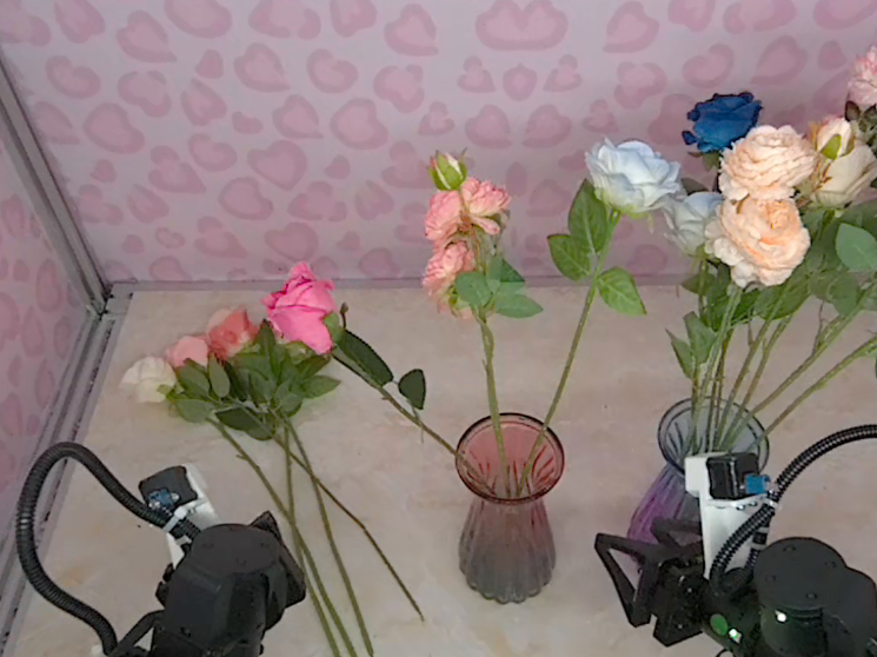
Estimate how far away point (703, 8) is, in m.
0.972
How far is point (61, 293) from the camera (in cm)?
120.3
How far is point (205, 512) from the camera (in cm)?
68.7
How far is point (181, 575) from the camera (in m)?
0.560
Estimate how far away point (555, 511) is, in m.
1.000
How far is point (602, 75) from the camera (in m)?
1.033
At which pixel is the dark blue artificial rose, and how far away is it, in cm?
(715, 123), 76.1 cm
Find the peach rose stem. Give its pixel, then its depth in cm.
(759, 238), 66.6 cm
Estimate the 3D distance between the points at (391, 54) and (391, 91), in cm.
4.4
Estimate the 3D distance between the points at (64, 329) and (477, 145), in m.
0.622
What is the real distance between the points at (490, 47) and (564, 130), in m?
0.145
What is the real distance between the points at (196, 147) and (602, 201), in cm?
61.0
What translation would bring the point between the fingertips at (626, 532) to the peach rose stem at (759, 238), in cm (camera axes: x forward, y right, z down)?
-8.2, 8.6, -23.9
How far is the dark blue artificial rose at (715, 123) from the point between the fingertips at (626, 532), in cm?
36.0
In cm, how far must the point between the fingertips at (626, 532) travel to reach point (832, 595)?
22.4
